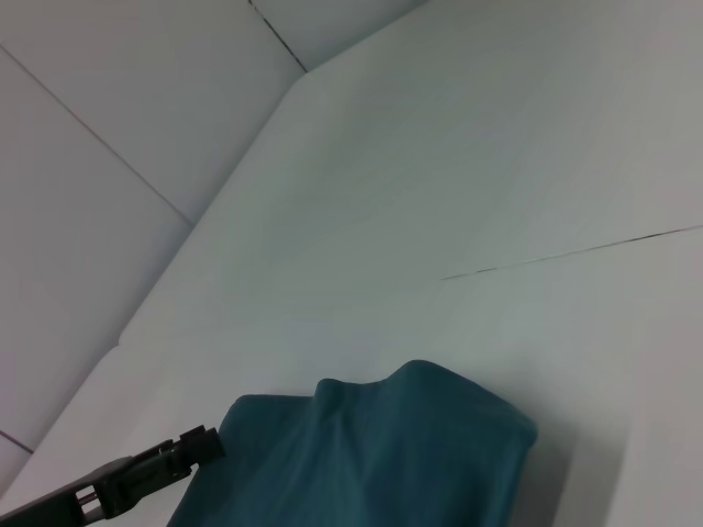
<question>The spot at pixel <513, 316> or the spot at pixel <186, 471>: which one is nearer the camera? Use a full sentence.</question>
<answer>In this photo, of the spot at pixel <513, 316> and the spot at pixel <186, 471>, the one closer to the camera is the spot at pixel <513, 316>.</answer>
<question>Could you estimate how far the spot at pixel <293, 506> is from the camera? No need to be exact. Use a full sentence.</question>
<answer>The depth of the spot at pixel <293, 506> is 42 cm.</answer>
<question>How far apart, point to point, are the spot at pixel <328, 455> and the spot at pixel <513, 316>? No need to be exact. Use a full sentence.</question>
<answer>The straight-line distance between the spot at pixel <328, 455> and the spot at pixel <513, 316> is 15 cm.</answer>
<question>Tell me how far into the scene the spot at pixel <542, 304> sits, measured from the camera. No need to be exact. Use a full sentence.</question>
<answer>The distance between the lens and the spot at pixel <542, 304> is 41 cm.</answer>
